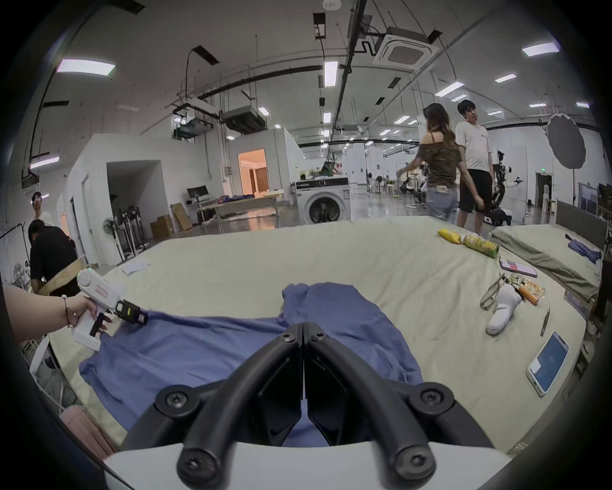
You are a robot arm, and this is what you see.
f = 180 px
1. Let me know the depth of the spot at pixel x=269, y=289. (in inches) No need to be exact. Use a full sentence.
The camera sees the spot at pixel x=269, y=289 at a depth of 18 in.
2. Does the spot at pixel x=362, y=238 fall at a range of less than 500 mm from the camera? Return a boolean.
false
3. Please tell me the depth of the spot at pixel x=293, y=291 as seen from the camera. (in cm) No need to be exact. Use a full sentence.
Looking through the camera, the spot at pixel x=293, y=291 is about 41 cm away.
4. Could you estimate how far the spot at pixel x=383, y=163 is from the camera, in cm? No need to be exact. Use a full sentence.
Measured from the camera, the spot at pixel x=383, y=163 is 707 cm away.
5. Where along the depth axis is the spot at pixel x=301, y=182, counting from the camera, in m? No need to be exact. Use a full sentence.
The distance between the lens and the spot at pixel x=301, y=182 is 1.90 m.
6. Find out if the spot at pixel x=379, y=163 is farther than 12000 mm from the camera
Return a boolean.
false
